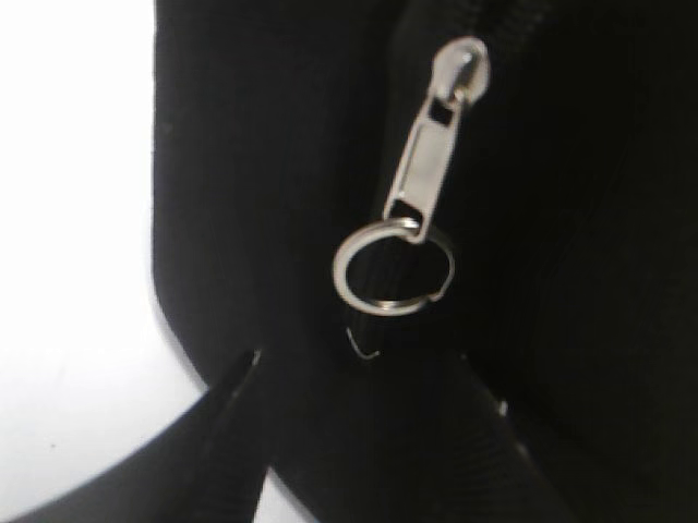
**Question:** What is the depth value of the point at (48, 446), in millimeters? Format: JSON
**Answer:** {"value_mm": 167}

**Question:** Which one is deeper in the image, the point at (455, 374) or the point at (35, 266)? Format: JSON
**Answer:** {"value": "point at (35, 266)"}

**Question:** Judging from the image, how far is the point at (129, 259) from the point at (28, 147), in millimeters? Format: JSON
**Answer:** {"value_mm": 86}

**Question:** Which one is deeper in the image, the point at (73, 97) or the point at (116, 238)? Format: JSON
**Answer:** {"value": "point at (73, 97)"}

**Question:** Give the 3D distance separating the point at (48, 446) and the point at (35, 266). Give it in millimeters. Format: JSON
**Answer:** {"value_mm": 75}

